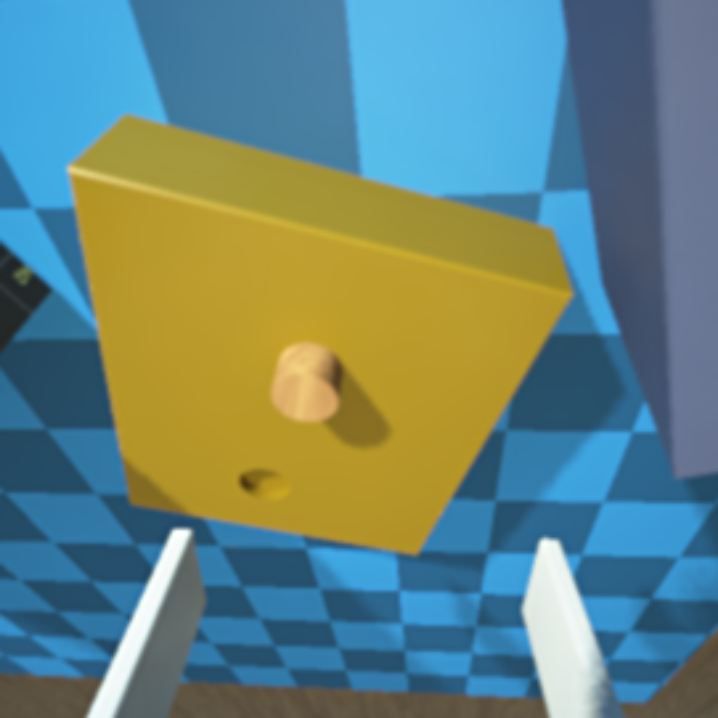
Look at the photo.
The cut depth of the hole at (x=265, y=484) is 0.3 cm.
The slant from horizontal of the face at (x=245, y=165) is 90 degrees.
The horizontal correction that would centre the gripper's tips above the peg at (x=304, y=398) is 2.7 cm.
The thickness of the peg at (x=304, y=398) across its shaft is 1.3 cm.
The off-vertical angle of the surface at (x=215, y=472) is 90 degrees.
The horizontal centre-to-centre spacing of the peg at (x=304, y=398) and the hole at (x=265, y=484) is 4.6 cm.
